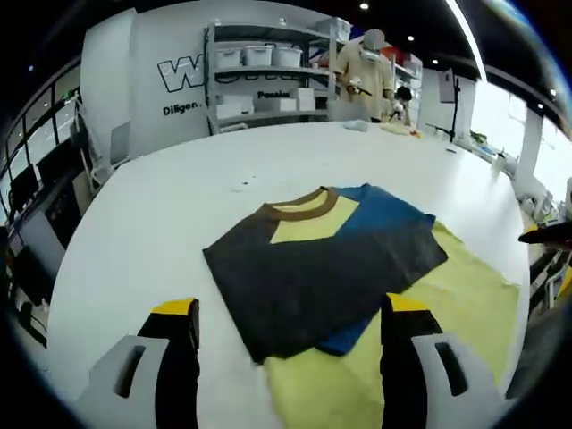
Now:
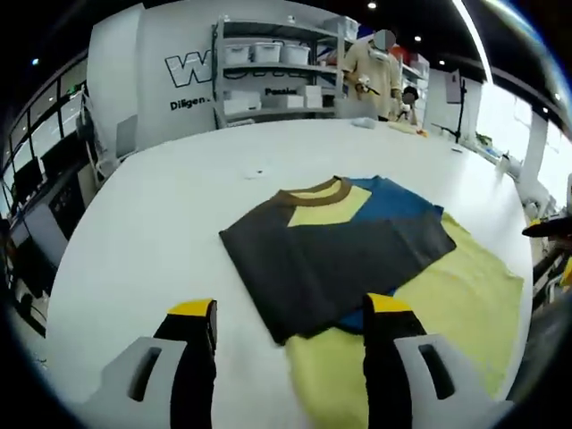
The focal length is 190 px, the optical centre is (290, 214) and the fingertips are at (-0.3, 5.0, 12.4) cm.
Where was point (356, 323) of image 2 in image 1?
[336, 344]
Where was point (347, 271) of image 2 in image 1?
[329, 289]
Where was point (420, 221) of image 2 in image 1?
[410, 232]
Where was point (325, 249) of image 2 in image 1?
[307, 267]
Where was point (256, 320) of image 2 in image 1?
[236, 339]
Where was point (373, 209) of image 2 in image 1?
[360, 221]
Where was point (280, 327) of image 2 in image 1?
[258, 347]
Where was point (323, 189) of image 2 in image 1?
[308, 200]
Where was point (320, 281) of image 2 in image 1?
[301, 300]
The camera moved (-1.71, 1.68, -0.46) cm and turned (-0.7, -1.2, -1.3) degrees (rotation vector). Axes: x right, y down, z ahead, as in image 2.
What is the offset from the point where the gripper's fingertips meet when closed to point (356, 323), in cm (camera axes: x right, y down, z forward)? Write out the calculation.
Match in image 1: (336, 344)
Lens distortion: too large to triangulate
Estimated depth ≈ 13.5 cm
Right of the camera ≈ 5.6 cm
Down from the camera ≈ 9.3 cm
Offset = (right, down, depth) - fingertips = (5.6, 9.3, 13.5) - (-0.3, 5.0, 12.4) = (5.9, 4.3, 1.1) cm
If I closed now, would that point be between the fingertips? no
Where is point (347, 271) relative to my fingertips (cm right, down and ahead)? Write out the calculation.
Match in image 1: (329, 289)
Lens distortion: too large to triangulate
Estimated depth ≈ 18.1 cm
Right of the camera ≈ 5.8 cm
Down from the camera ≈ 5.8 cm
Offset = (right, down, depth) - fingertips = (5.8, 5.8, 18.1) - (-0.3, 5.0, 12.4) = (6.1, 0.8, 5.7) cm
If I closed now, would that point be between the fingertips? no
